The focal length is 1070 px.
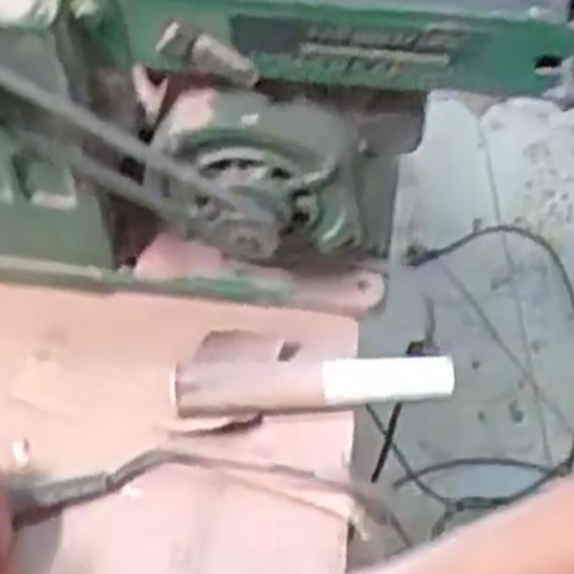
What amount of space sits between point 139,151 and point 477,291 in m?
1.032

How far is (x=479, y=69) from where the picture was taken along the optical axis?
1.923ft

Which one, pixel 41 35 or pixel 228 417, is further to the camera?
pixel 228 417

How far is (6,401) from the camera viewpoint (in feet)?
2.405

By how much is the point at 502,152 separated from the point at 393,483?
59.2cm

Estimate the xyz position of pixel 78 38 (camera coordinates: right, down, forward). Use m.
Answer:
(-0.111, -0.132, 0.601)

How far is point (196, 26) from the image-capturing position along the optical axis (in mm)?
580

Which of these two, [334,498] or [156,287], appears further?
[156,287]

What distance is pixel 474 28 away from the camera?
1.865ft

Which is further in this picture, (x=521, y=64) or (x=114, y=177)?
(x=114, y=177)

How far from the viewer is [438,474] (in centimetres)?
140.3

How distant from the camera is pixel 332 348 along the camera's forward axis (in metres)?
0.788

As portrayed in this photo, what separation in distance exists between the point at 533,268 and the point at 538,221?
9.3 centimetres

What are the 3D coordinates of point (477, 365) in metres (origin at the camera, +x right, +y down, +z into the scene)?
(0.276, 0.113, 1.533)

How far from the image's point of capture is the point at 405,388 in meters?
0.714

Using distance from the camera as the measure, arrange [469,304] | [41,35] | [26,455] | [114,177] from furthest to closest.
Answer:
[469,304] > [26,455] > [114,177] > [41,35]

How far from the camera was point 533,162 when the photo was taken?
1.683 meters

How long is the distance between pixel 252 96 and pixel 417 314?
947 mm

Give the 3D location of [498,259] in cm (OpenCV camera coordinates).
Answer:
(32.2, -4.2, 162.2)

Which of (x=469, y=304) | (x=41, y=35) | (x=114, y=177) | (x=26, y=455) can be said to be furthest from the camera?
(x=469, y=304)

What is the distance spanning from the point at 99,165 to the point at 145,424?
18.1 centimetres

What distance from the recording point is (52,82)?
58.5 cm

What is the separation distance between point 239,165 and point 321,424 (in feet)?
0.604
